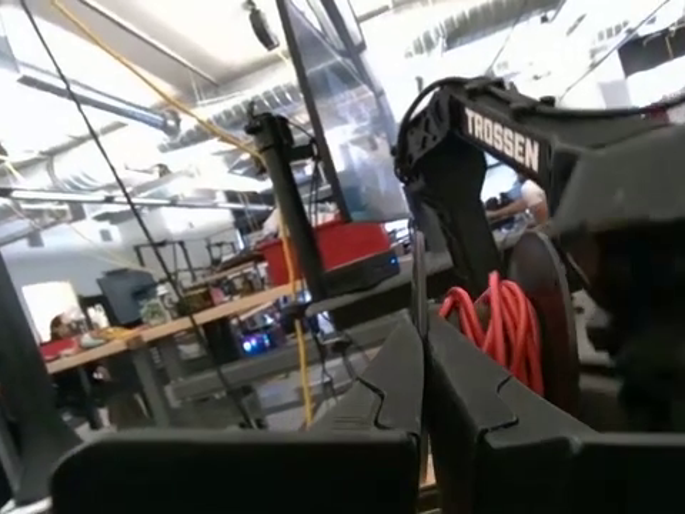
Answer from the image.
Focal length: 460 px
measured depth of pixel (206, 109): 433.1 centimeters
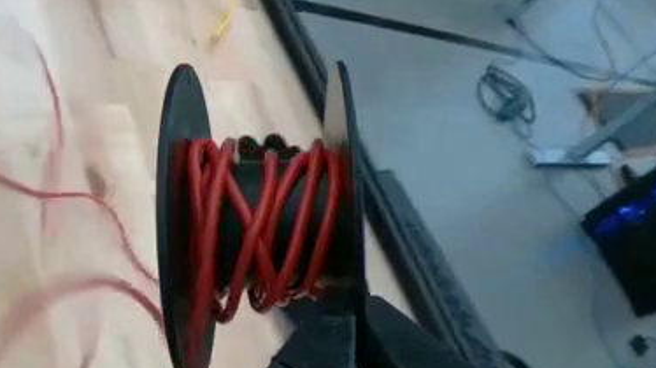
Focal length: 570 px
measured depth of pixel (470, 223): 197.1 centimeters
